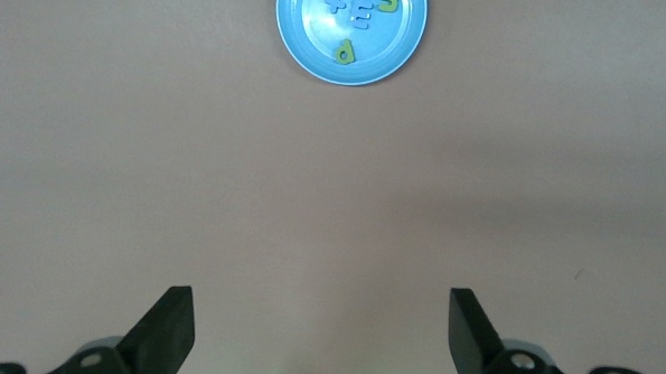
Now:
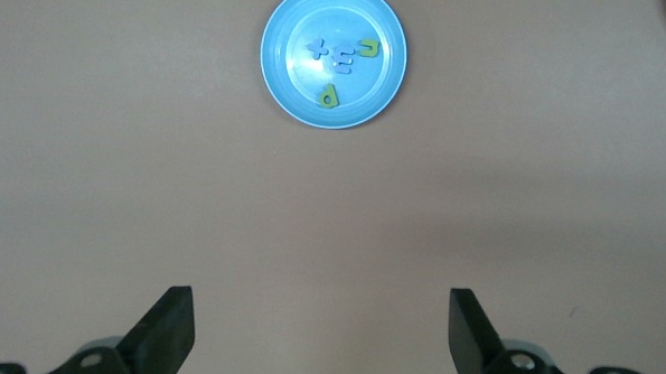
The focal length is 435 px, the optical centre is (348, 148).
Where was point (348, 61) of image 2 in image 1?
[366, 15]
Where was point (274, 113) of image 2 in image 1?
[289, 68]
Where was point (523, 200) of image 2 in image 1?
[537, 163]
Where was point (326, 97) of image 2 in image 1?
[342, 53]
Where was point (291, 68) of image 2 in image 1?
[307, 22]
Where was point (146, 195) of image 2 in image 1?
[158, 148]
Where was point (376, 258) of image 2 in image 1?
[387, 216]
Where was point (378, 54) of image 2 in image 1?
[398, 9]
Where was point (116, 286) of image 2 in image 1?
[130, 236]
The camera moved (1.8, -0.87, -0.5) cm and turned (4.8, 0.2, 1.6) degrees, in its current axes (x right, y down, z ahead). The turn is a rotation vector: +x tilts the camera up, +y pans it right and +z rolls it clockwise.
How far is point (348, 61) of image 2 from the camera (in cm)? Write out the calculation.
Match in image 1: (366, 15)
Lens distortion: small
Without the rotation = (366, 15) rotated by (-4.8, -0.2, -1.6) degrees = (361, 54)
Parallax in x = 361 − 348 = 13 px
Pixels from centre = 361 − 348 = 13 px
Depth = (focal length × move right − pixels from centre × move ahead) ÷ parallax = (435 × 1.8 − 13 × (-0.5)) ÷ 13 = (783 − (-6.5)) ÷ 13 = 789.5 ÷ 13 = 60.7 cm
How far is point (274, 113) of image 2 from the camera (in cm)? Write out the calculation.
Match in image 1: (289, 68)
Lens distortion: small
Without the rotation = (289, 68) rotated by (-4.8, -0.2, -1.6) degrees = (286, 107)
Parallax in x = 286 − 274 = 12 px
Pixels from centre = 286 − 348 = -62 px
Depth = (focal length × move right − pixels from centre × move ahead) ÷ parallax = (435 × 1.8 − (-62) × (-0.5)) ÷ 12 = (783 − 31) ÷ 12 = 752 ÷ 12 = 62.7 cm
